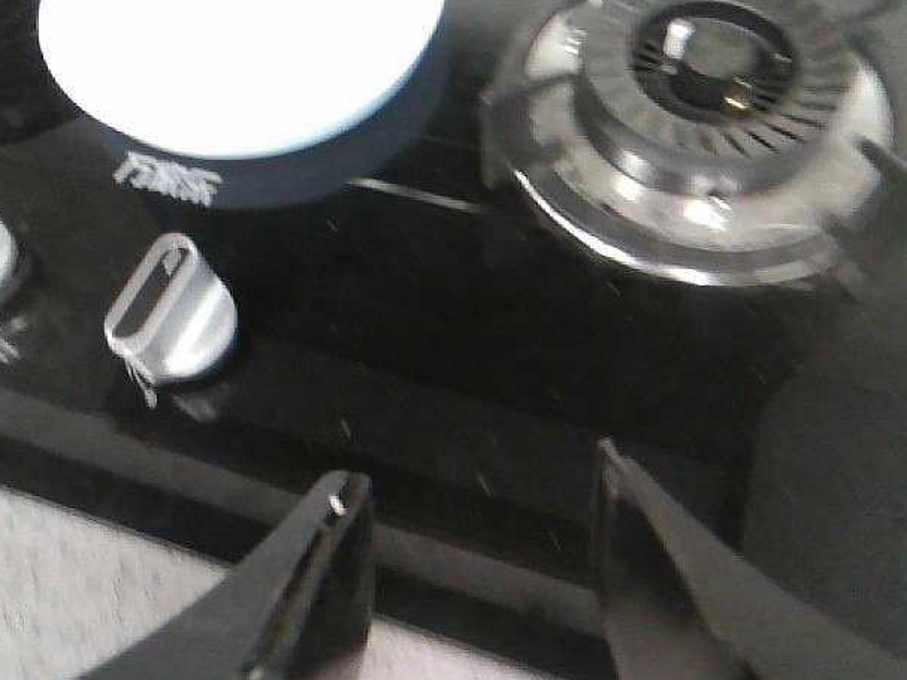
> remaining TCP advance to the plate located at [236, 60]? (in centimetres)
26.9 centimetres.
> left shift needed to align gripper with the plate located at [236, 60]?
Yes.
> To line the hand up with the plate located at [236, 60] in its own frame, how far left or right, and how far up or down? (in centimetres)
Left: 11.2 centimetres, then up: 6.2 centimetres.
